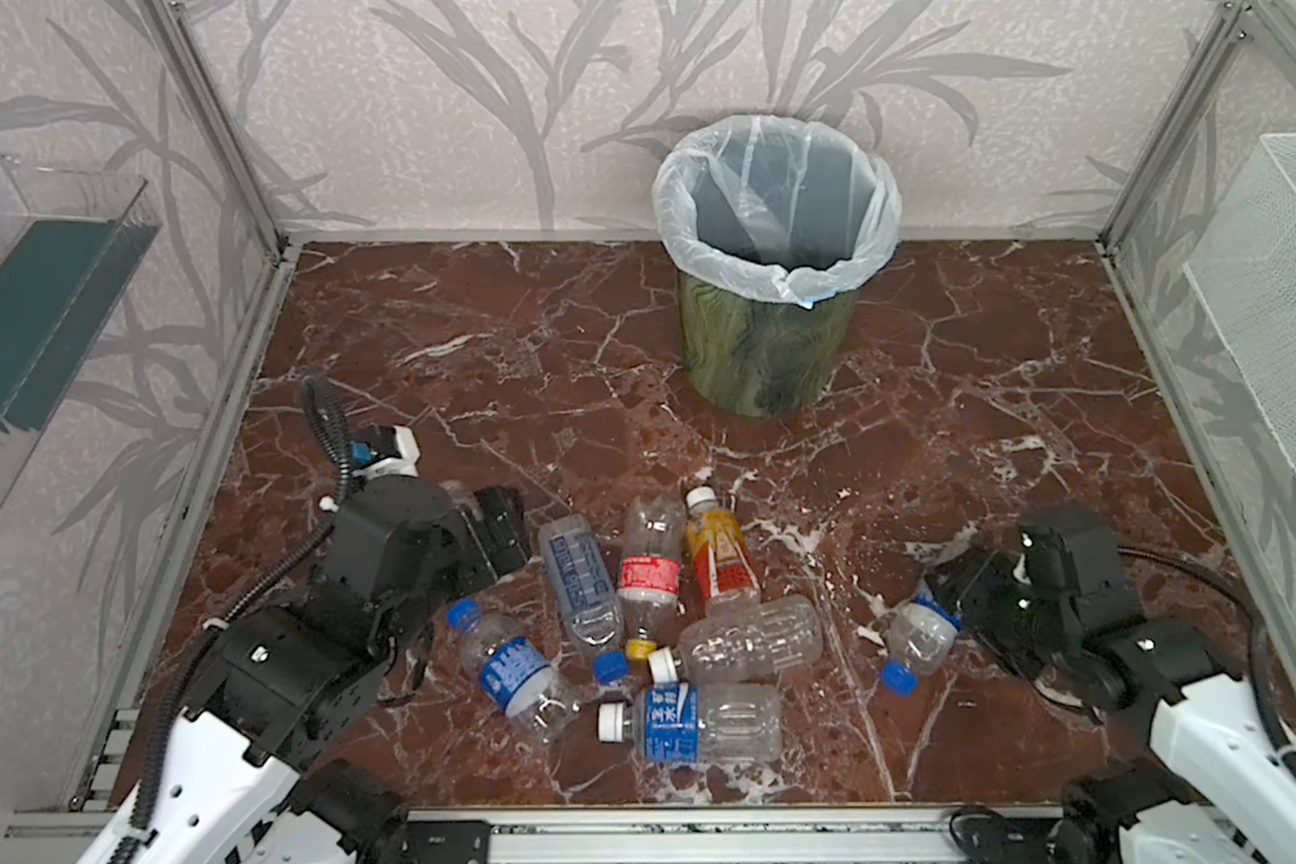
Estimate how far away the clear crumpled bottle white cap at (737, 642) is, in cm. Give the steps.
True size ≈ 16.8 cm
Edges: (649, 656), (825, 627)
Size in the image = √((825 − 649)² + (656 − 627)²) = 178 px
Focal length ≈ 890 px
Distance = focal length × true size ÷ size in the image = 890 × 16.8 ÷ 178 = 84.0 cm
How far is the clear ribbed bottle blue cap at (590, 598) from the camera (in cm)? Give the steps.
True size ≈ 17.4 cm
Edges: (565, 513), (614, 684)
Size in the image = √((614 − 565)² + (684 − 513)²) = 178 px
Distance = focal length × true size ÷ size in the image = 890 × 17.4 ÷ 178 = 87.0 cm
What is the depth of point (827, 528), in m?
0.962
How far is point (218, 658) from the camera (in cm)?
50.4
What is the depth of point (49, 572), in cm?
83.8
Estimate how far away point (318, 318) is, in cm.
115.4
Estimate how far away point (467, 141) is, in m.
1.169
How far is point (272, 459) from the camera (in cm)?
102.0
